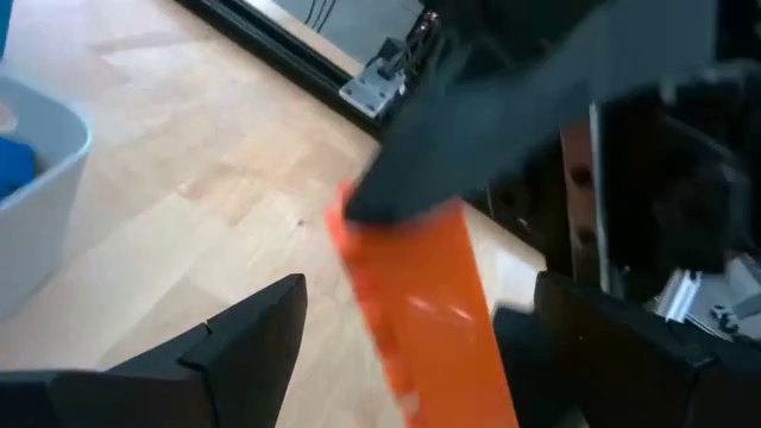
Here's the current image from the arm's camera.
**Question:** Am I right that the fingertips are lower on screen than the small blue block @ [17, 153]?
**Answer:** Yes

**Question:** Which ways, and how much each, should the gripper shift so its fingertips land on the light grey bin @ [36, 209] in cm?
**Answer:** Left by 13.3 centimeters, up by 1.2 centimeters, forward by 3.0 centimeters

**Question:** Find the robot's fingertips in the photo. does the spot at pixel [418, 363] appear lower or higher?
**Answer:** Lower

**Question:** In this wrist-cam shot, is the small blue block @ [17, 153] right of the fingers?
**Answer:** No

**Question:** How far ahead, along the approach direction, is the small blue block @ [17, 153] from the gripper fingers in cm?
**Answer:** 6.4 centimeters

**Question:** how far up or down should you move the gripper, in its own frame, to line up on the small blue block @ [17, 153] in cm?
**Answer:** Up by 2.6 centimeters

